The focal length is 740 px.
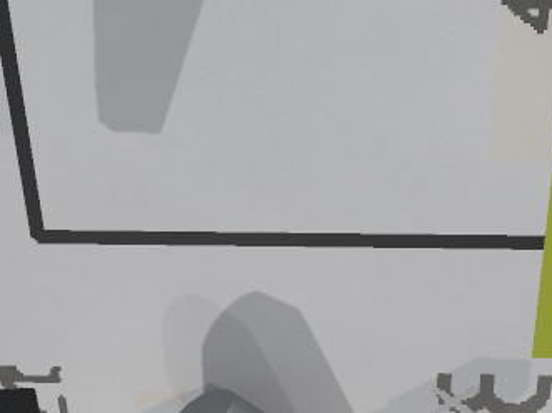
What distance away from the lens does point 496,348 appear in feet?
0.392

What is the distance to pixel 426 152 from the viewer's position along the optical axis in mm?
109

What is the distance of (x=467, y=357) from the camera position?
121 mm

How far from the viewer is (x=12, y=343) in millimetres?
129

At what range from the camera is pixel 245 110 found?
0.110 m
